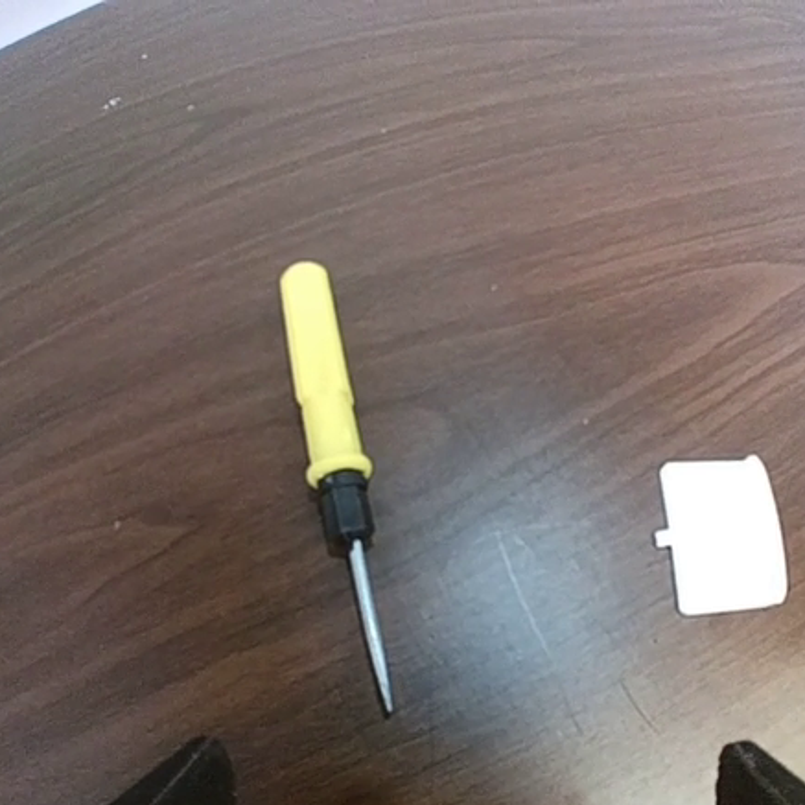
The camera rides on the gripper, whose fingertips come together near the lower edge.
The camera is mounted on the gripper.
To line the gripper up with the screwdriver, it should move 3.8 cm left and 1.3 cm up.
The fingertips would draw level with the screwdriver after a forward move of 9.2 cm.
